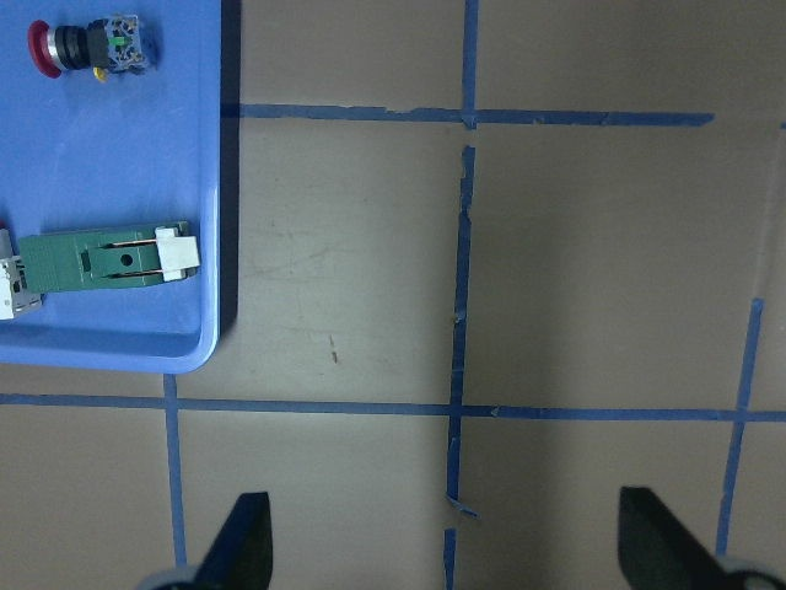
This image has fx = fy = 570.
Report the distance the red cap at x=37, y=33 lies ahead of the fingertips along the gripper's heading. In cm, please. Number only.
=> 25.4
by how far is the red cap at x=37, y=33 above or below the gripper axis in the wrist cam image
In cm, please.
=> 21.2 up
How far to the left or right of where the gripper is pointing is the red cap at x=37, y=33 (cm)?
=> 26.2 left
